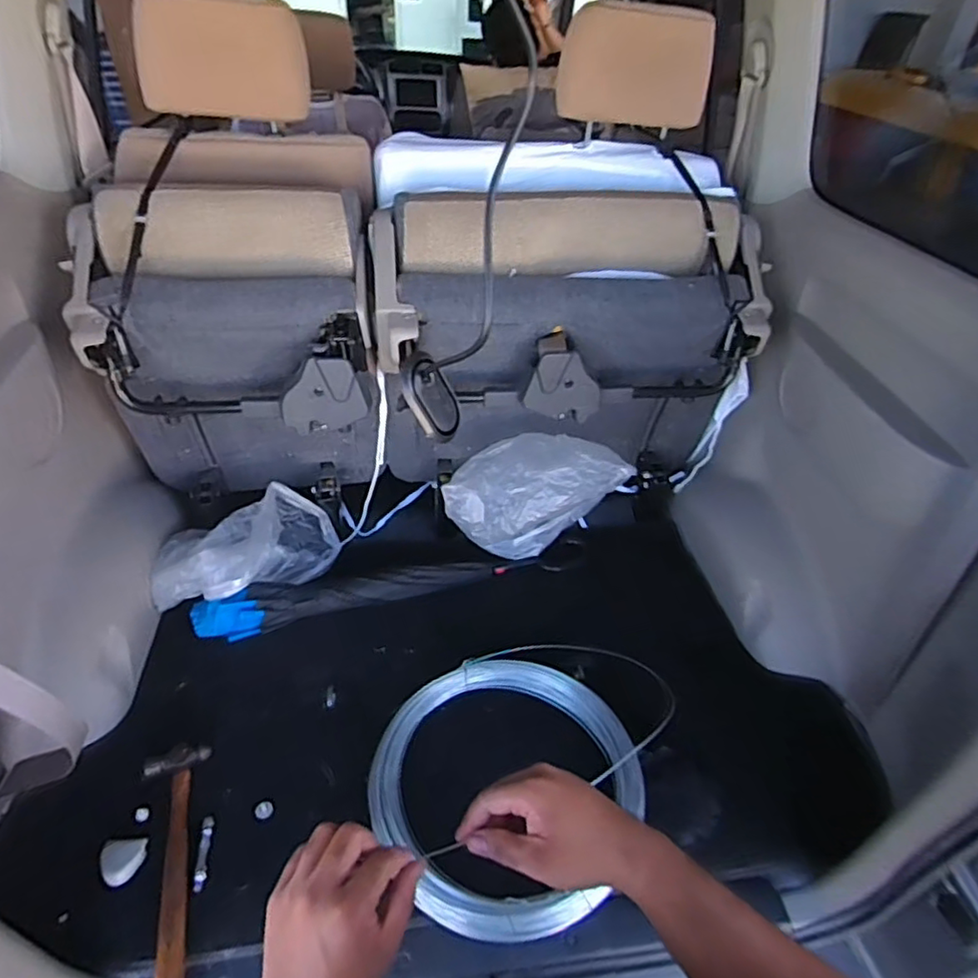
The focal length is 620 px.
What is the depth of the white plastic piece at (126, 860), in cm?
87.2
